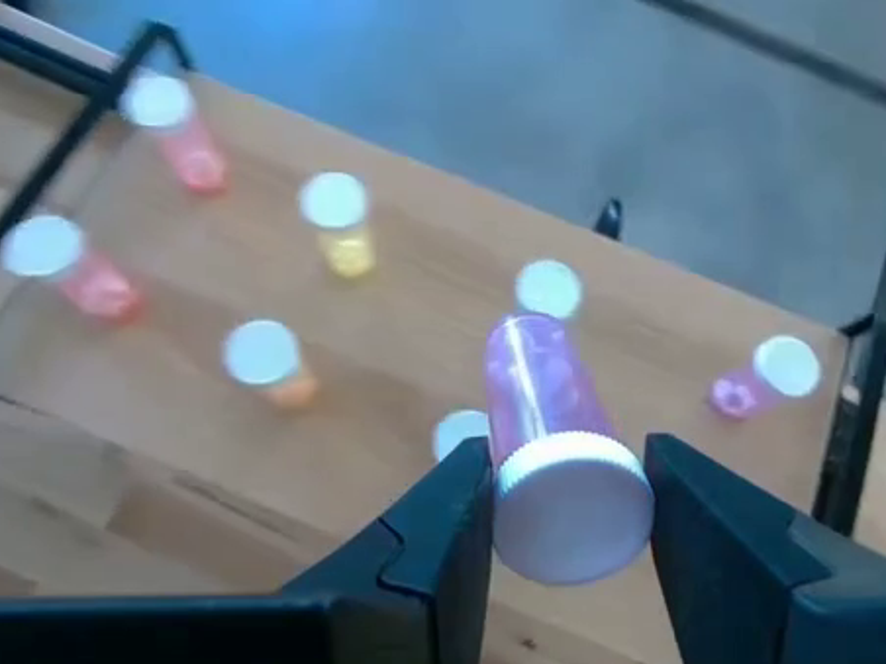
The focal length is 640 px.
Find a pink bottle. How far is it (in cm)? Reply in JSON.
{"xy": [159, 106], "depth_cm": 27.6}
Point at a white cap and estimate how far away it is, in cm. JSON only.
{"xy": [573, 510], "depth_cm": 9.4}
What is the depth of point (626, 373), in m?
0.329
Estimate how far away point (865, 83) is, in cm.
171.1
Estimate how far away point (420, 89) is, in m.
1.521
